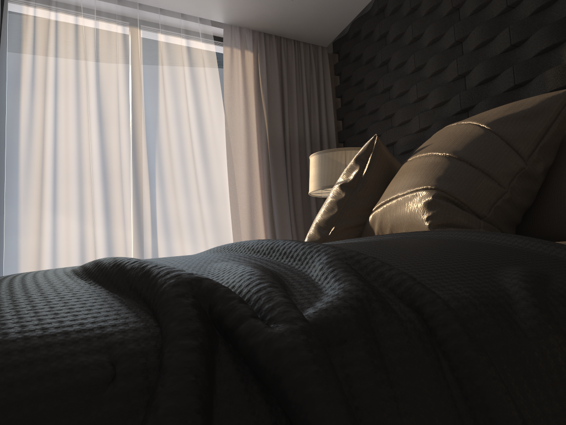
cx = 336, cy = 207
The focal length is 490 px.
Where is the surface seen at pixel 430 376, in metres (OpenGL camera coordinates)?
(0.06, -0.10, -0.30)

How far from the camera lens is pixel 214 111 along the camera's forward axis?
375 cm

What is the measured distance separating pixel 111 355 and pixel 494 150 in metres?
1.11

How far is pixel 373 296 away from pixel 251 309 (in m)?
0.09

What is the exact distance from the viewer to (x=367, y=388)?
0.27m

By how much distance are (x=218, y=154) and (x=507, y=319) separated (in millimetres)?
3534

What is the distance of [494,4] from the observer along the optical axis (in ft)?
8.13

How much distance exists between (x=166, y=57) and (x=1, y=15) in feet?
3.38

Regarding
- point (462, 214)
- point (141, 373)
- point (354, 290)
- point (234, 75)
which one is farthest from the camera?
point (234, 75)

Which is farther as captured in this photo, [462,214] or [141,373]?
[462,214]

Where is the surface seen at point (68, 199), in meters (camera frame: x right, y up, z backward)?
(-1.70, 0.05, -3.09)

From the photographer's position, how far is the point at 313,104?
4.21 metres

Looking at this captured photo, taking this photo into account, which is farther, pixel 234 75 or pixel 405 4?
pixel 234 75

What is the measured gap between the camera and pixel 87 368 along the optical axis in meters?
0.24

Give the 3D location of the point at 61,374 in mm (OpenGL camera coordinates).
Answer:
(-132, -80, -233)

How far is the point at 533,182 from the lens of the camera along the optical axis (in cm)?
123

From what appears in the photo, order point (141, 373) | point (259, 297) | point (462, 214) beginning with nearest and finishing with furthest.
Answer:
point (141, 373) < point (259, 297) < point (462, 214)

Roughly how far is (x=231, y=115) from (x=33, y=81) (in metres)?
1.30

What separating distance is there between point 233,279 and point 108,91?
132 inches

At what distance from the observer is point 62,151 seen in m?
3.09

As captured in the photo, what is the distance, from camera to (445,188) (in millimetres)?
1180

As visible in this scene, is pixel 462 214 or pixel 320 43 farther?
pixel 320 43

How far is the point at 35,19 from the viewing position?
3.10 metres
